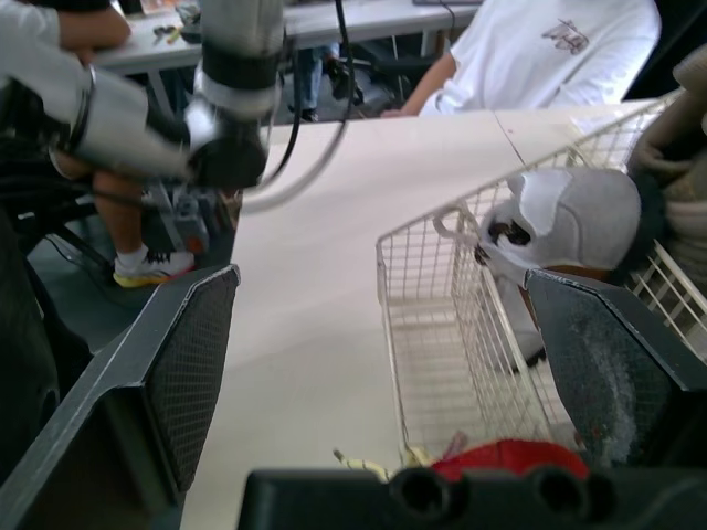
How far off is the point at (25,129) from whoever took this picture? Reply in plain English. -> Relative to the camera, the point at (25,129) sits at a depth of 10.0 inches.
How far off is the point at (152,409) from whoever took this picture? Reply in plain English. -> Relative to the camera, the point at (152,409) sits at a depth of 2.4 inches.
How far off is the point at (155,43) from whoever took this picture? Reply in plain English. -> Relative to the camera, the point at (155,43) sits at a depth of 37.2 inches.
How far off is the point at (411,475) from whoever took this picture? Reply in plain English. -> Relative to the camera, the point at (411,475) sits at a depth of 1.9 inches.
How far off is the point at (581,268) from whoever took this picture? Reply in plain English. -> Relative to the camera, the point at (581,268) sits at a depth of 9.5 inches.
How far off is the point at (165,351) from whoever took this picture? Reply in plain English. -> Relative to the camera, the point at (165,351) sits at a depth of 2.5 inches.
